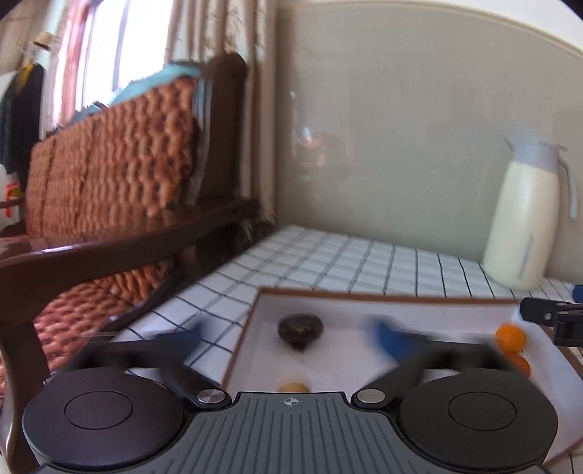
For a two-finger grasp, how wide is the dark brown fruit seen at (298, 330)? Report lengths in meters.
0.038
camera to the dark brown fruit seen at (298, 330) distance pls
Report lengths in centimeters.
23.8
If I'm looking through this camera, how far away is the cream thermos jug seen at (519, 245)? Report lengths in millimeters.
334
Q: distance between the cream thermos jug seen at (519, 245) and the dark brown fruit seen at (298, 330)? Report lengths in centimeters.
39.2
